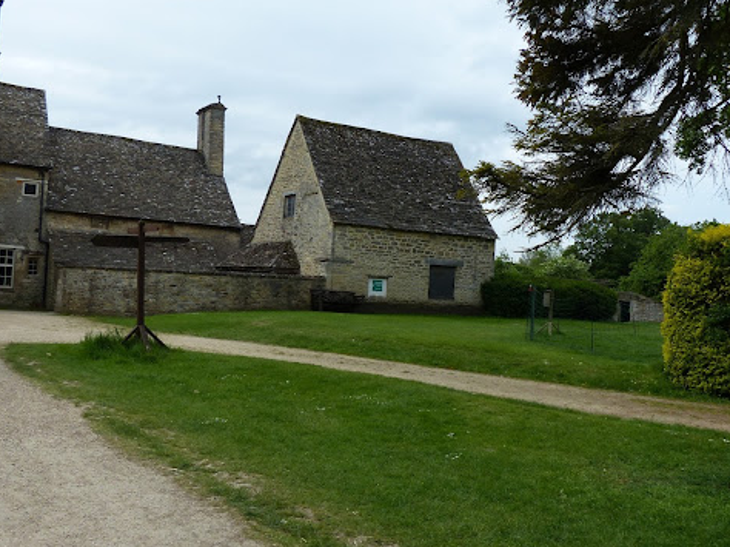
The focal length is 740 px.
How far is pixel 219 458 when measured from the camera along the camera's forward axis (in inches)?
288

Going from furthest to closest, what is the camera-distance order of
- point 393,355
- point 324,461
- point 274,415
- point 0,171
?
point 0,171, point 393,355, point 274,415, point 324,461

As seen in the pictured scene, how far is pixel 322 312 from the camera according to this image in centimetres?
2796

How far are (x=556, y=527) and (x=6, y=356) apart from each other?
11.4 meters

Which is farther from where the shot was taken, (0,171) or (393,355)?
(0,171)

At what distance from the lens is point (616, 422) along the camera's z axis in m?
9.51

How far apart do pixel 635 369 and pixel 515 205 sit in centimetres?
723

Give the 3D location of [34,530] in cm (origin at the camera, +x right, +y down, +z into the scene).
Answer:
(-228, 178, 512)

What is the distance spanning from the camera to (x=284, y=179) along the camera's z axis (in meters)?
33.3

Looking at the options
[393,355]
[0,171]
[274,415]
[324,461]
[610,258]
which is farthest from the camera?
[610,258]

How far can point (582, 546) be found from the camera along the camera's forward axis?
5238 millimetres

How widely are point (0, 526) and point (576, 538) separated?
4081mm

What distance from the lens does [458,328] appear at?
874 inches

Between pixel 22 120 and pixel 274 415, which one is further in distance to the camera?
pixel 22 120

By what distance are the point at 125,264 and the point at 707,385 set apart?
865 inches

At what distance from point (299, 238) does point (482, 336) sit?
45.1ft

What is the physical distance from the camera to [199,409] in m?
9.44

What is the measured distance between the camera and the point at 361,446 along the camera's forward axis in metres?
7.81

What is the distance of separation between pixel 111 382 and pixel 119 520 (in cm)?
603

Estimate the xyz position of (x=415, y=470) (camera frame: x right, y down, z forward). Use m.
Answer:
(0.47, 1.85, 6.97)

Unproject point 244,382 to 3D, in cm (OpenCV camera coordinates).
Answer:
(-185, 167, 1131)

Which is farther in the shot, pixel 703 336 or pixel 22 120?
pixel 22 120

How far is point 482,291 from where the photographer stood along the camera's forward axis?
3259cm
